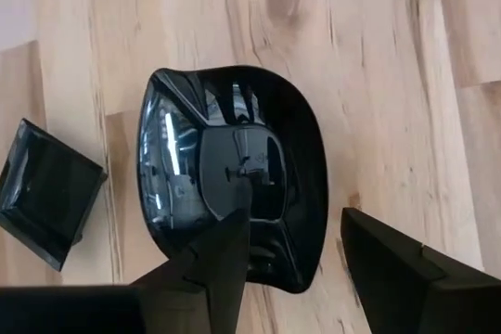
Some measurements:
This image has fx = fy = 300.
is the glossy black square mini plate at column 52, row 180 right of my fingertips?
a) Yes b) No
b) No
Please state how far the glossy black square mini plate at column 52, row 180 has to travel left/right, up/down and forward/back, in directions relative to the camera, to get to the small rounded black dish at column 229, row 133.
a) left: 0.102 m, down: 0.022 m and back: 0.034 m b) right: 0.102 m, up: 0.022 m and back: 0.034 m c) right: 0.102 m, down: 0.022 m and back: 0.034 m d) left: 0.102 m, up: 0.022 m and back: 0.034 m
b) right: 0.102 m, up: 0.022 m and back: 0.034 m
